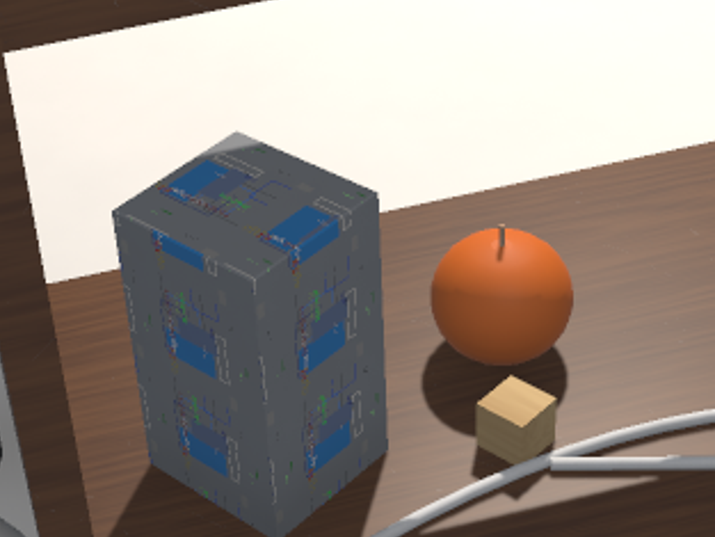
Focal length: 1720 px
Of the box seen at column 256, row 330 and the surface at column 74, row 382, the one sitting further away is the surface at column 74, row 382.
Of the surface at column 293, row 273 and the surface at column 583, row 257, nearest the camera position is the surface at column 293, row 273.
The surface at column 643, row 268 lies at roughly 80.8 centimeters from the camera.
